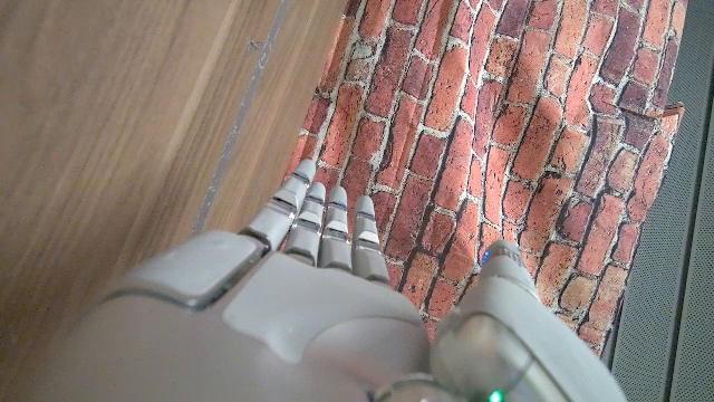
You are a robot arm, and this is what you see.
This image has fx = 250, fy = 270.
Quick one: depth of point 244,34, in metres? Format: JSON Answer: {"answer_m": 0.242}
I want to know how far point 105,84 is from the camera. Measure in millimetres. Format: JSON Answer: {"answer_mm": 135}
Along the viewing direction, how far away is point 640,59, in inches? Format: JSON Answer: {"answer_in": 24.3}
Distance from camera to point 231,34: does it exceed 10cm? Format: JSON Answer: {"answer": true}
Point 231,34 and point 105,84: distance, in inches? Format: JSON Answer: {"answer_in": 4.8}
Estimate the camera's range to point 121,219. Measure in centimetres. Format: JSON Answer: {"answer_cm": 17.2}
